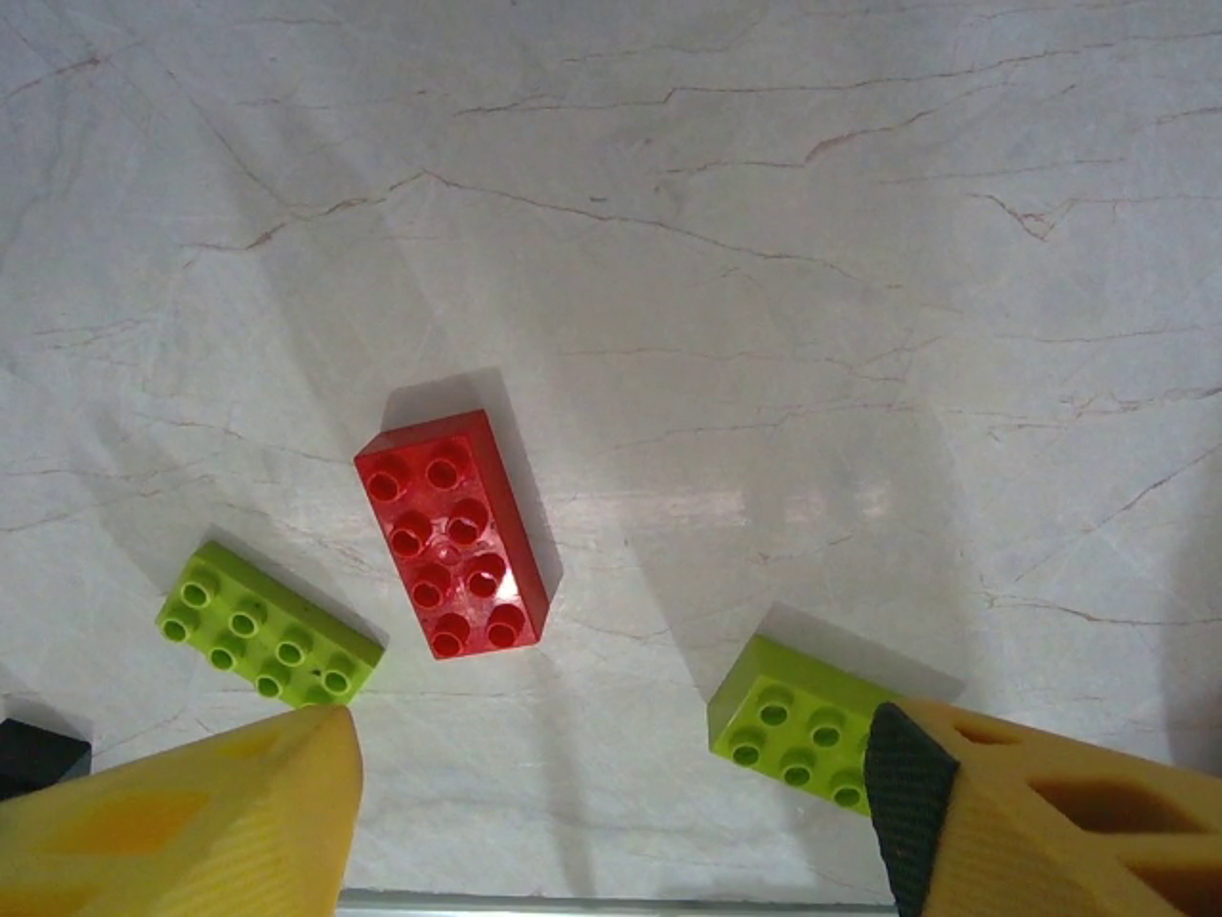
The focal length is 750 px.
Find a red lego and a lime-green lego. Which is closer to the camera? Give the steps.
Red lego: pixel (434, 478), depth ≈ 18.7 cm
Lime-green lego: pixel (226, 610), depth ≈ 22.4 cm
Comparison: 18.7 < 22.4
Answer: red lego
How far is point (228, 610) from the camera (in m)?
0.224
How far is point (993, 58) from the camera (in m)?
0.161
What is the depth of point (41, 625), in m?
0.246
